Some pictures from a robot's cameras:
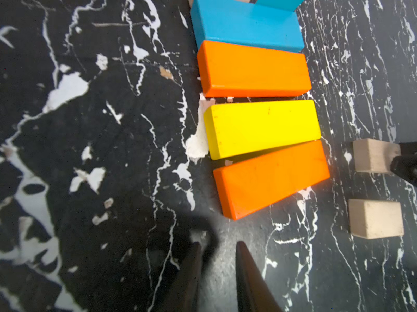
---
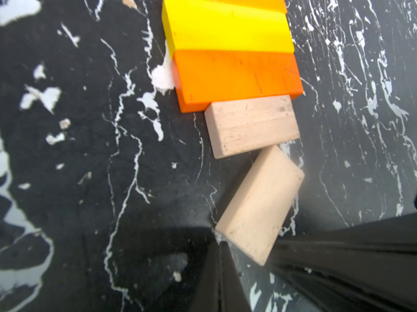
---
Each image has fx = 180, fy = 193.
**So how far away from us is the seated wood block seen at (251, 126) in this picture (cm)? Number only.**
10.2

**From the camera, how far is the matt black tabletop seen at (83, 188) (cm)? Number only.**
8.6

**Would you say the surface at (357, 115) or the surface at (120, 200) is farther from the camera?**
surface at (357, 115)

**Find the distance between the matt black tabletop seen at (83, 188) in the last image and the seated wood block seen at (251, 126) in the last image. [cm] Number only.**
9.0

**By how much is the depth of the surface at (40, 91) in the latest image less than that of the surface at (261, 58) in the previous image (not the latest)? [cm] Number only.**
3.2

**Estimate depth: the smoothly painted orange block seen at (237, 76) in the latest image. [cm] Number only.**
10.1

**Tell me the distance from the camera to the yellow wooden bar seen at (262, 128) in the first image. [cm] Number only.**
10.8

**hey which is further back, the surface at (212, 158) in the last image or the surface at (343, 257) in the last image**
surface at (212, 158) in the last image

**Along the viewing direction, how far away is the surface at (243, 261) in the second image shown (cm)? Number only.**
10.6

